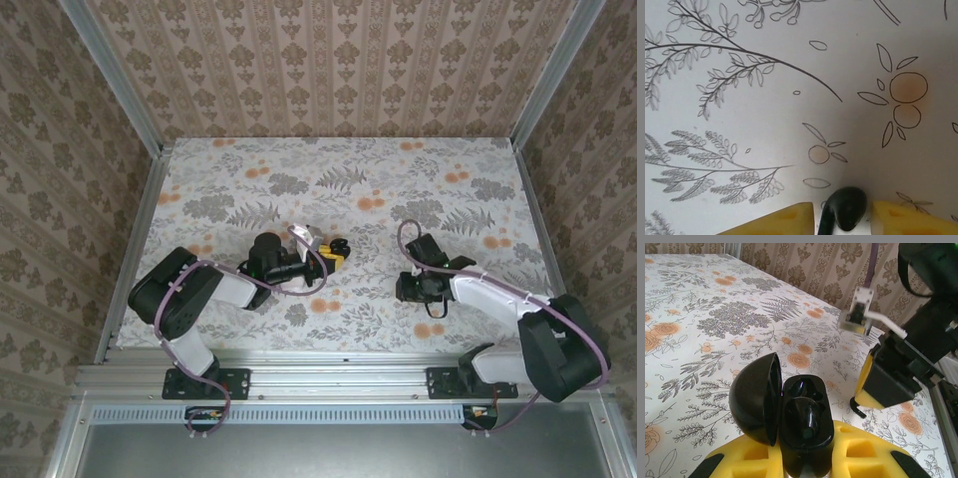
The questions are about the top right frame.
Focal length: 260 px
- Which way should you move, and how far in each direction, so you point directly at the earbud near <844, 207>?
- 0.001 metres right, then 0.002 metres up
